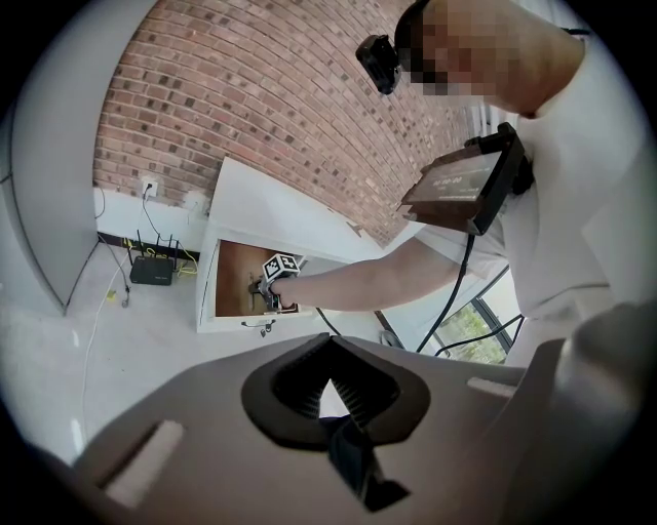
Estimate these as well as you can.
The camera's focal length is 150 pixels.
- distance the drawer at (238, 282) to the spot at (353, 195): 106.9 centimeters
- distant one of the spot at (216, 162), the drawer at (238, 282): the spot at (216, 162)
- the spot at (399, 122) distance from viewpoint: 84.9 centimeters
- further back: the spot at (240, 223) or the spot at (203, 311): the spot at (203, 311)
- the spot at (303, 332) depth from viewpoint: 110.1 centimeters
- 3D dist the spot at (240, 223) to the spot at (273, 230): 10.2 centimeters
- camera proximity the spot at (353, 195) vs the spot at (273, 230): the spot at (273, 230)
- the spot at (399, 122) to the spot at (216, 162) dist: 123.5 centimeters
